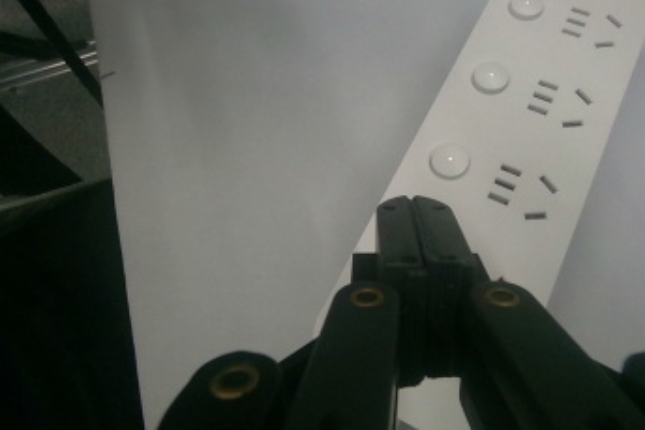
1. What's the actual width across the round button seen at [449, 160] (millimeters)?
Just about 15 mm.
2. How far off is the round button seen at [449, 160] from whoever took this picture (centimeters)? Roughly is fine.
Roughly 16 cm.
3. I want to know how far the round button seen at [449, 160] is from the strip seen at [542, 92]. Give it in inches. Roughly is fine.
I'd say 2 in.
